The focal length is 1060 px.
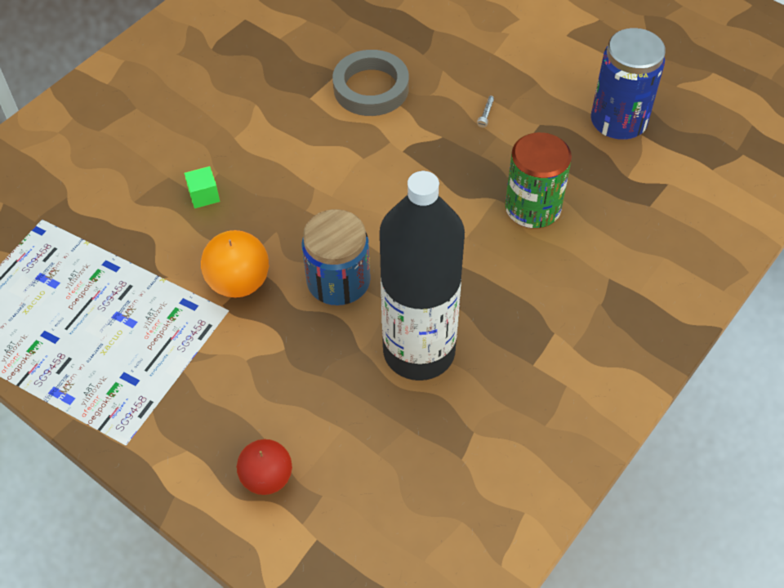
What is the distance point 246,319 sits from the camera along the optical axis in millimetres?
1305

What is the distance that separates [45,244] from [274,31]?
19.00 inches

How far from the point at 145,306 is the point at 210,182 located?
188mm

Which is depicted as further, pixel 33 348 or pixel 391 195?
pixel 391 195

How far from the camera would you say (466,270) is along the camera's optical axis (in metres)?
1.34

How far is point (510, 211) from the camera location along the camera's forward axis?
4.512ft

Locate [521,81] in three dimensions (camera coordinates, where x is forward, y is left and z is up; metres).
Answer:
(1.530, -0.187, 0.308)

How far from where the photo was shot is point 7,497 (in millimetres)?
1998

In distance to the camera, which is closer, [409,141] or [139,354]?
[139,354]

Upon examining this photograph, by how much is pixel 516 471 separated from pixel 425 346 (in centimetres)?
17.3

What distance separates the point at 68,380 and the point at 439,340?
447 millimetres

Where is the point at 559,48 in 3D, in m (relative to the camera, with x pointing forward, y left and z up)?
(1.566, -0.247, 0.364)

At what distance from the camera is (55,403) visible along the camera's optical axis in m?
1.24

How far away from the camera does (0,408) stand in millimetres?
2104

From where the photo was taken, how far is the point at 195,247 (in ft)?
4.49

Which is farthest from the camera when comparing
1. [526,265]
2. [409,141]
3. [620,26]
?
[620,26]

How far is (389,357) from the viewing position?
1.25m
